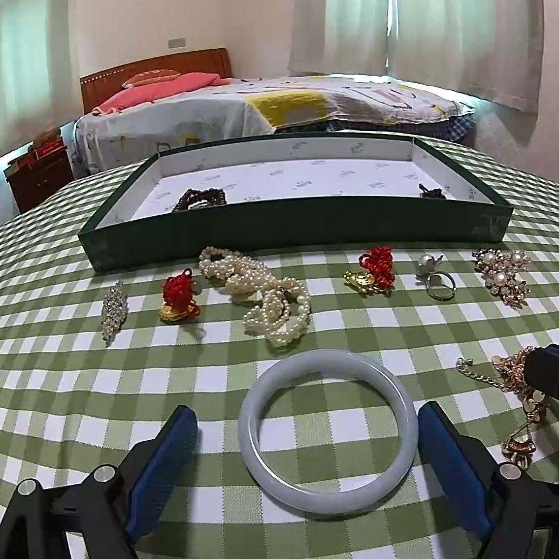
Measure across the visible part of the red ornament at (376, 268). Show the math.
Physical span ~ 2.5 cm
Opposite edges: (373, 248), (380, 290)
Span in pixels = sqrt((380 - 373)**2 + (290 - 248)**2) = 43 px
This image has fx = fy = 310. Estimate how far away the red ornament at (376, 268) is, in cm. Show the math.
Distance = focal length * physical span / span in pixels = 310 * 2.5 / 43 = 18.0 cm
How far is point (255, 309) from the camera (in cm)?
15.2
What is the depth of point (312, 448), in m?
0.114
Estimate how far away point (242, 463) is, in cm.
10.9
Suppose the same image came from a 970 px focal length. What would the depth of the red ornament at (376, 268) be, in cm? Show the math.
Distance = focal length * physical span / span in pixels = 970 * 2.5 / 43 = 56.4 cm
